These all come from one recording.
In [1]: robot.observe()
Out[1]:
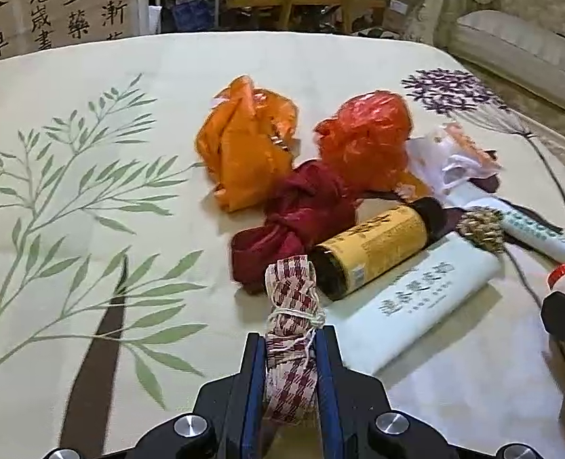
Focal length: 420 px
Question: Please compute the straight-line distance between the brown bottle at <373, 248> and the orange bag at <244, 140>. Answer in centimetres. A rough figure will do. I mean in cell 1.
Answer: About 8 cm

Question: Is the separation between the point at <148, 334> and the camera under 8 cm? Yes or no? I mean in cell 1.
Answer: No

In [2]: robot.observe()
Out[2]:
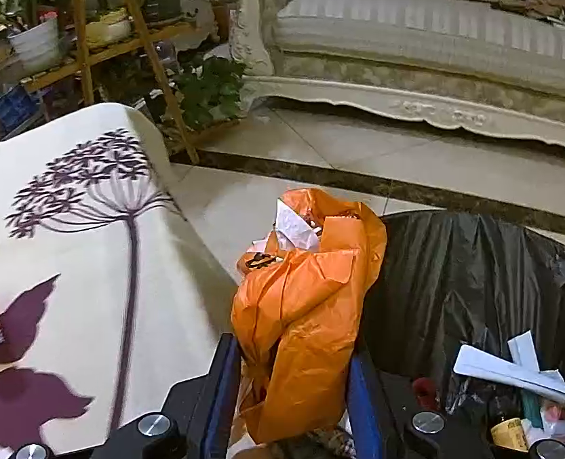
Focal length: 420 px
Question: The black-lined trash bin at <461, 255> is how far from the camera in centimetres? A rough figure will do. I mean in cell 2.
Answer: About 32 cm

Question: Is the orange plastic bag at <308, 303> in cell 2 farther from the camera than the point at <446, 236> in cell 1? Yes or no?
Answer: No

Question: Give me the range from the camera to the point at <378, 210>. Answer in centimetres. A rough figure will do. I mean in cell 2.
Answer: About 119 cm

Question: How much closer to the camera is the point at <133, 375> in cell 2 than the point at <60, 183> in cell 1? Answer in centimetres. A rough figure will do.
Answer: 6 cm

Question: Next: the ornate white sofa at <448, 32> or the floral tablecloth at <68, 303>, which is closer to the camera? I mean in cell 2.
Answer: The floral tablecloth

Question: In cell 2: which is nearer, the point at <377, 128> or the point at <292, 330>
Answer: The point at <292, 330>

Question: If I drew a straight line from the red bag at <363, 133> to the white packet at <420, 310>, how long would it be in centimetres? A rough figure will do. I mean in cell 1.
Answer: About 9 cm

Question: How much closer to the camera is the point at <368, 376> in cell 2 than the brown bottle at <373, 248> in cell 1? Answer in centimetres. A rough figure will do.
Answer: 7 cm

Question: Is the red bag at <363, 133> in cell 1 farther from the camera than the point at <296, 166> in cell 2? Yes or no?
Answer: No

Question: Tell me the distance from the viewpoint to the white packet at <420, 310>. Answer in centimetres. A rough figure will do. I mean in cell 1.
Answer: About 16 cm

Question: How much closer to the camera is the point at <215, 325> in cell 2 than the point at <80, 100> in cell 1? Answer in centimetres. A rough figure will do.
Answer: 12 cm

